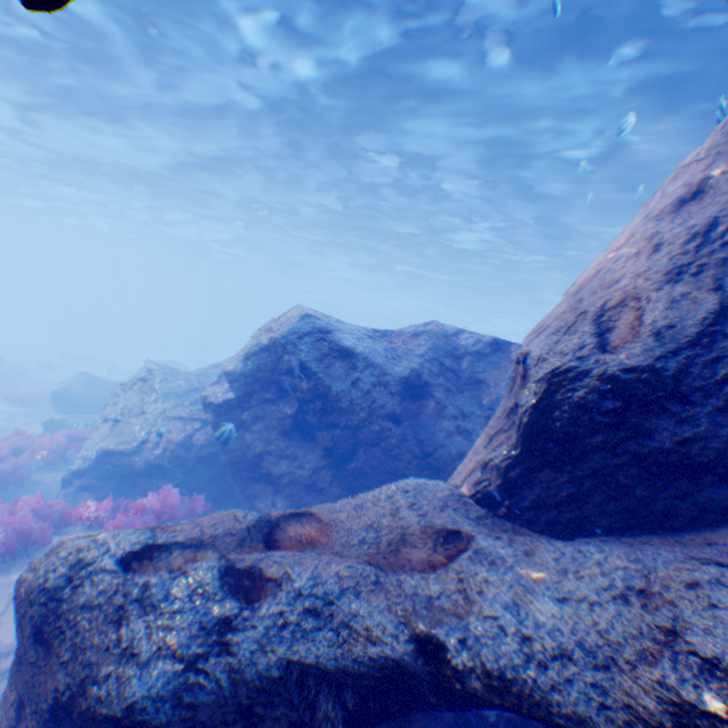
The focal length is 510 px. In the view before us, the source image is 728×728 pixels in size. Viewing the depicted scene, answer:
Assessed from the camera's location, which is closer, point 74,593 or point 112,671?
point 112,671

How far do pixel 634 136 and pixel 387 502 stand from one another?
14.9m

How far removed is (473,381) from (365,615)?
573 centimetres

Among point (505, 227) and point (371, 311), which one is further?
point (371, 311)

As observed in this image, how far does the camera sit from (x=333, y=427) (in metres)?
8.37

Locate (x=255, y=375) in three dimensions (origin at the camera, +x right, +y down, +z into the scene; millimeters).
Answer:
(-1980, 170, 9250)

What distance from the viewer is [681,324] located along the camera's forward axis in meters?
3.80

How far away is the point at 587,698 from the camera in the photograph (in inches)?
120

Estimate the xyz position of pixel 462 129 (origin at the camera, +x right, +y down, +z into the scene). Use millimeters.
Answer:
(3227, -7721, 16252)

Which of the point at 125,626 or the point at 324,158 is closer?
the point at 125,626

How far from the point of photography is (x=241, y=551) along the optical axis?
14.2 ft

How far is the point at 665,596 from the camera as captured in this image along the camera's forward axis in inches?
128

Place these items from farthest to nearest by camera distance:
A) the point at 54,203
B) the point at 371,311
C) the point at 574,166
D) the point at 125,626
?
1. the point at 371,311
2. the point at 54,203
3. the point at 574,166
4. the point at 125,626

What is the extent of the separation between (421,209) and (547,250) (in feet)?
26.4

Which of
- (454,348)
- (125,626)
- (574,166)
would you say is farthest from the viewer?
(574,166)

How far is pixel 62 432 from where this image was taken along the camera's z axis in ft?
49.4

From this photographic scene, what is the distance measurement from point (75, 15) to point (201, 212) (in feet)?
69.2

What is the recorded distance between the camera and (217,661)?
3.61 metres

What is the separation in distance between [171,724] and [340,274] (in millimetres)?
47049

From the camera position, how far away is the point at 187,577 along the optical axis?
4045 mm

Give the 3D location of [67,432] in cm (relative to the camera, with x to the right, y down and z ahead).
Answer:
(-920, 207, 1573)

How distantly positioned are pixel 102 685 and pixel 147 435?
8.76 m

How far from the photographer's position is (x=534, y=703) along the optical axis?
3.16 metres
